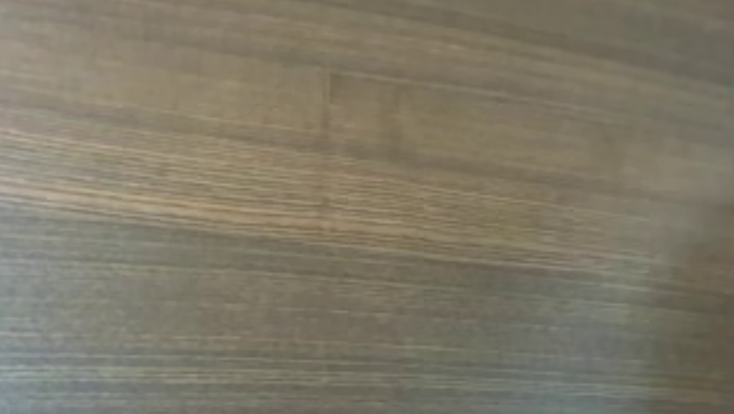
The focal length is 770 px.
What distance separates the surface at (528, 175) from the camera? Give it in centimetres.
41.4 cm
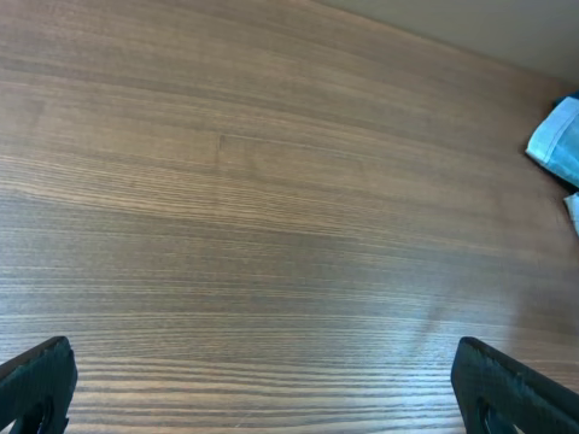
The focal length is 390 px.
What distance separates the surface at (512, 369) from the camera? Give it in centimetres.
7.7 cm
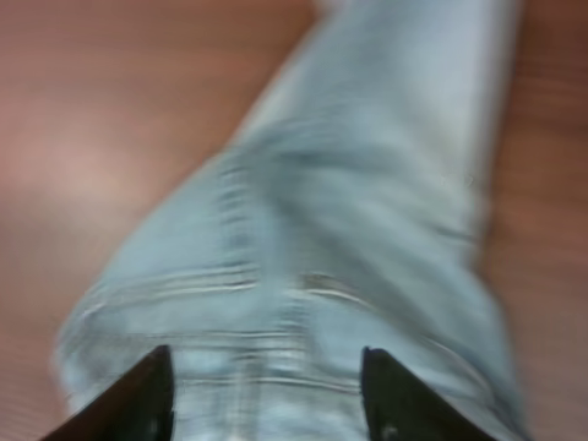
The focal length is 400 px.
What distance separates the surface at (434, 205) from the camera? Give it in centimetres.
31.2 cm
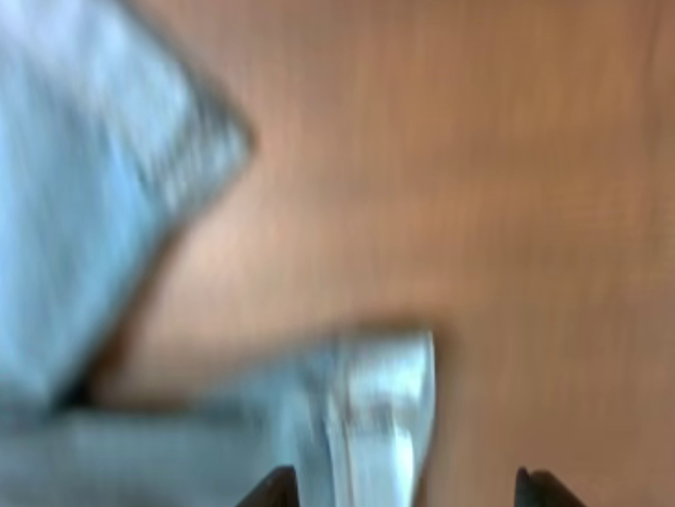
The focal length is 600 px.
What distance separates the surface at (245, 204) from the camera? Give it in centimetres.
23.7 cm
